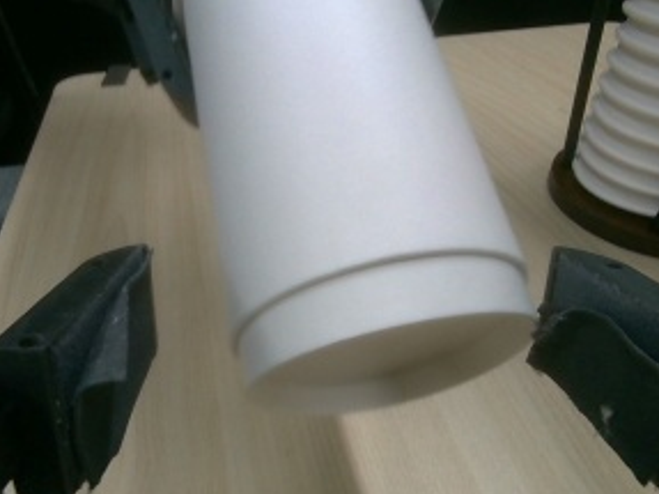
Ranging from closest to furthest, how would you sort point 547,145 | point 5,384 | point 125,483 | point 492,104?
point 5,384, point 125,483, point 547,145, point 492,104

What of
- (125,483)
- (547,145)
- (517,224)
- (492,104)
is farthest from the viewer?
(492,104)

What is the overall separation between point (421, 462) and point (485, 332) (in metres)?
0.102

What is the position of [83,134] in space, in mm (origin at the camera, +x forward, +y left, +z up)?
(351, 179, 82)

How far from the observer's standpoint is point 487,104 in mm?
388

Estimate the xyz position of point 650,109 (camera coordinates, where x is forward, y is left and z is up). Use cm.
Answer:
(23.2, -14.5, 6.2)

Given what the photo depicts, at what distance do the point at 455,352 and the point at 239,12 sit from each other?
0.081 meters

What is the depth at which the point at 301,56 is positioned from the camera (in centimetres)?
9.2

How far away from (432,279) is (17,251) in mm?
251

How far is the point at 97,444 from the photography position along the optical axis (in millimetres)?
68

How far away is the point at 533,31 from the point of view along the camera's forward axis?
1.725ft

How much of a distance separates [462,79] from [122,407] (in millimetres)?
416

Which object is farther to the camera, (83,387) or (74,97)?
(74,97)

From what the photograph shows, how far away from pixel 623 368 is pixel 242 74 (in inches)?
3.22

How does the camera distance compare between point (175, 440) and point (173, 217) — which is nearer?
point (175, 440)

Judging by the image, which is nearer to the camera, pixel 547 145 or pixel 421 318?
pixel 421 318

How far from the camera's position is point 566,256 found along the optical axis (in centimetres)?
8.9

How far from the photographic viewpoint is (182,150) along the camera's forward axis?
1.094 feet

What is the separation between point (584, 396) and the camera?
3.31 inches

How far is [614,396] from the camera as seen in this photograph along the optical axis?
0.077 m

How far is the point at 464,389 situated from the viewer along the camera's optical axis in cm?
19.4

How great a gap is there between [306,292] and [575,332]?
45 mm

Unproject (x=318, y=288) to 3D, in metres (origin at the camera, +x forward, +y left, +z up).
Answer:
(0.079, 0.002, -0.006)
